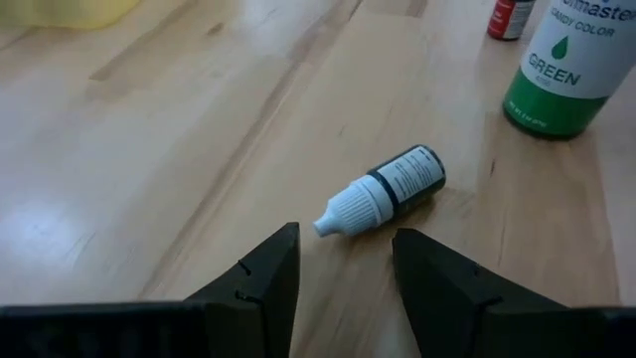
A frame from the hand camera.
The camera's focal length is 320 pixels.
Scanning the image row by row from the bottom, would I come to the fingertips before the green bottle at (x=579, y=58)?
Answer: Yes.
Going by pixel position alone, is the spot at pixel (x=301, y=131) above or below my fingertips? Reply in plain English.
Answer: The spot at pixel (x=301, y=131) appears above the fingertips in the picture.
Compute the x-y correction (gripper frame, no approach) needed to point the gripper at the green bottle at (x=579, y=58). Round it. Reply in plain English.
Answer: The alignment correction needed for the green bottle at (x=579, y=58) in gripper coordinates is 8 cm right and 6 cm up.
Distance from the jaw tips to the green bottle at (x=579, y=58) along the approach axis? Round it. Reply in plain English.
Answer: Along the tool axis, the green bottle at (x=579, y=58) sits beyond the tool tip by 2 cm.
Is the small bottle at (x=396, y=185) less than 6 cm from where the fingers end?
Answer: yes
